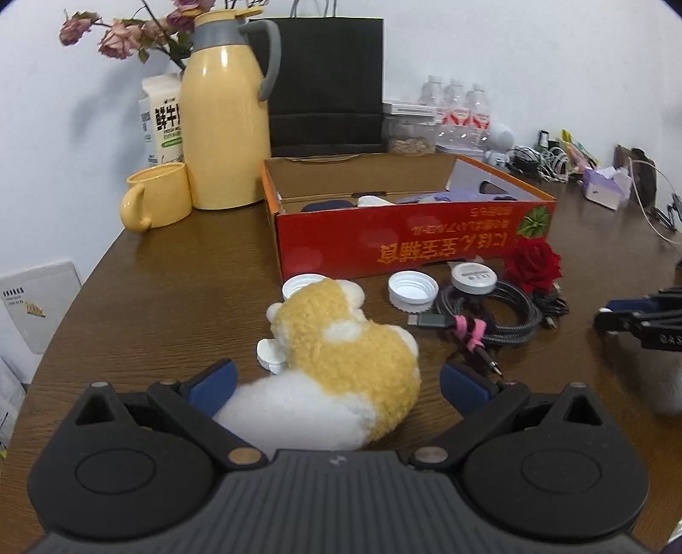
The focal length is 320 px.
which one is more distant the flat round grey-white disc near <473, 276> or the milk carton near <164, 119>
the milk carton
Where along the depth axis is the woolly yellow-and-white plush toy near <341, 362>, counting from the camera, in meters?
I'd say 0.140 meters.
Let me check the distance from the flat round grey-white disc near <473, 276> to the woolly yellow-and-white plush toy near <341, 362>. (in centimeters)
It's about 16.8 centimeters.
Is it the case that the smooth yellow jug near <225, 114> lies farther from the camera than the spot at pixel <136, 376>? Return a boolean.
True
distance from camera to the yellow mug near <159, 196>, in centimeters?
Estimated at 38.6 centimeters.
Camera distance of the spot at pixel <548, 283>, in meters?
Roughly 0.240 meters.
